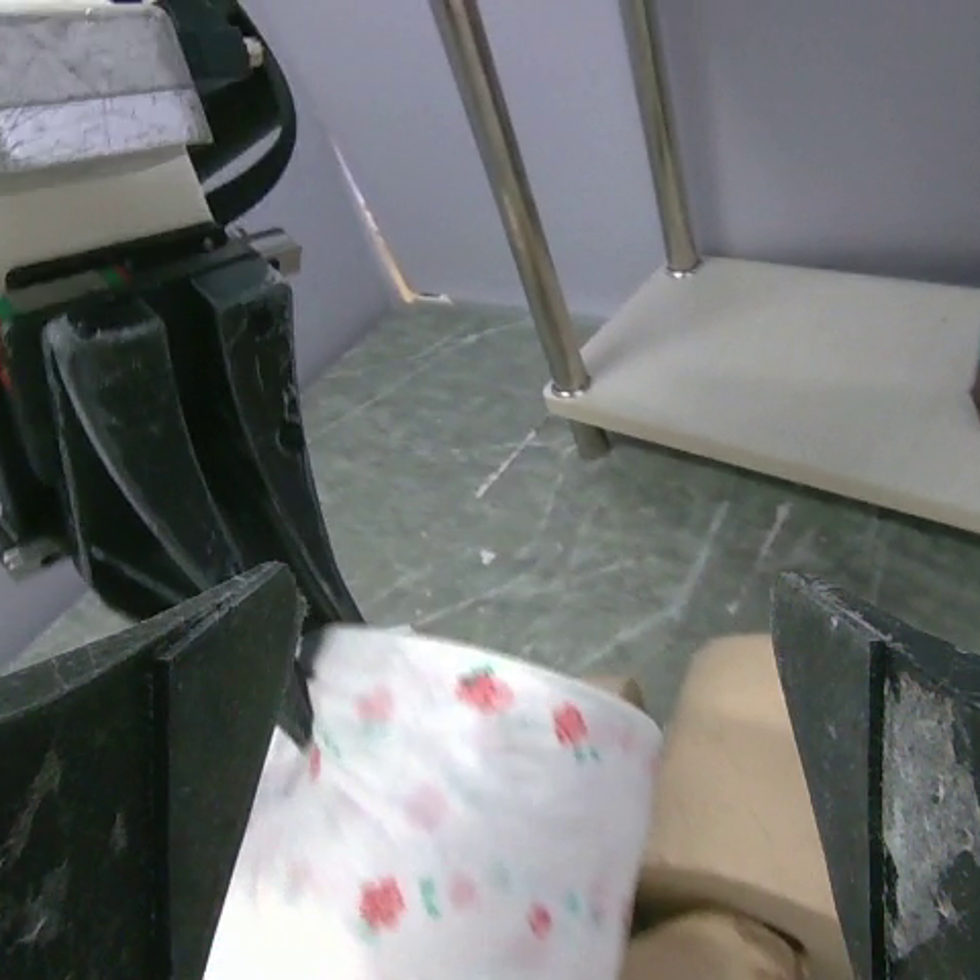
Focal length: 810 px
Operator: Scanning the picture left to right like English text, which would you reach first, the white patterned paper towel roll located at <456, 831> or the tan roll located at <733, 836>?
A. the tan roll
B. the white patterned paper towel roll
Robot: B
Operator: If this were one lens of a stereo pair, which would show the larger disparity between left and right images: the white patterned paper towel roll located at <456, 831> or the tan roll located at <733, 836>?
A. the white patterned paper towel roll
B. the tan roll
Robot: A
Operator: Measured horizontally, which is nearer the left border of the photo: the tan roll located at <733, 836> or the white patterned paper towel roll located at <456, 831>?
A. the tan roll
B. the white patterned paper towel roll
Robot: B
